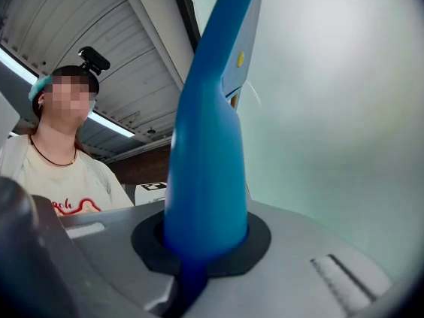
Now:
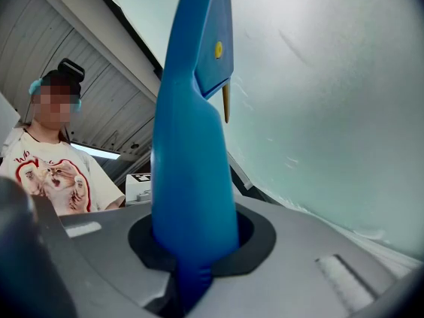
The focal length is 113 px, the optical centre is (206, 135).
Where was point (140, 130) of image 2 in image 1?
[162, 117]
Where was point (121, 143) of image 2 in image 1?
[139, 123]
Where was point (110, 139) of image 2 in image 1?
[130, 117]
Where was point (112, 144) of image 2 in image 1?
[130, 122]
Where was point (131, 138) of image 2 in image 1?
[152, 121]
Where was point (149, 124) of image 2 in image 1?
[173, 114]
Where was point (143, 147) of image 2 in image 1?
[158, 133]
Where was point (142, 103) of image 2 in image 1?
[173, 94]
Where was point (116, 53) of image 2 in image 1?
[164, 41]
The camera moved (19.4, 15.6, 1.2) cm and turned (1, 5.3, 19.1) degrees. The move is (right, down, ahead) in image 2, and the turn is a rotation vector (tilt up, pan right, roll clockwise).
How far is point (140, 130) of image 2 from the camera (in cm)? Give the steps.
In image 1: (162, 117)
Lens distortion: too large to triangulate
Estimated depth ≈ 259.1 cm
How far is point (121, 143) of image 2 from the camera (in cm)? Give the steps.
In image 1: (139, 123)
Lens distortion: too large to triangulate
Estimated depth ≈ 248.1 cm
